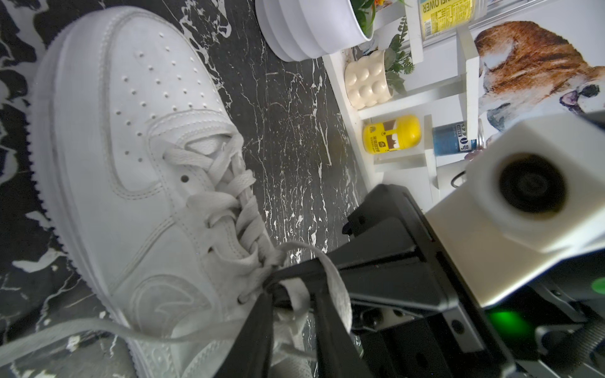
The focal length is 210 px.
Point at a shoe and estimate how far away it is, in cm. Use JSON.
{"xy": [143, 179], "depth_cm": 10.6}
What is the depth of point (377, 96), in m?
0.444
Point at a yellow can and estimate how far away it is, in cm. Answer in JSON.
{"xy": [398, 134], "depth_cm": 47.8}
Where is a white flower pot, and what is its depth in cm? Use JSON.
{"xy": [307, 29], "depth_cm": 23.8}
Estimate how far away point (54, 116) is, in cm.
10.0
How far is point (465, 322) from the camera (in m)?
0.108
